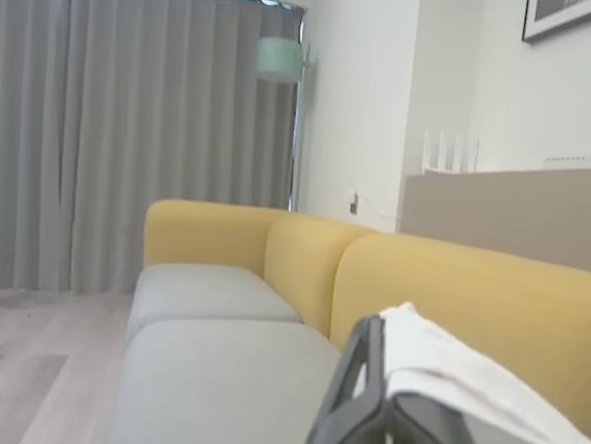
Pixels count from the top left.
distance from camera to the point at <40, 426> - 1.6 m
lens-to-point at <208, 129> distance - 3.7 m
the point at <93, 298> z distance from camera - 3.4 m
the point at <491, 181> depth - 1.4 m
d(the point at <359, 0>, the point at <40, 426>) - 2.3 m
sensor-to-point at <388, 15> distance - 2.3 m
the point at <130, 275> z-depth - 3.7 m
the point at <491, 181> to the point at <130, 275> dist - 2.8 m
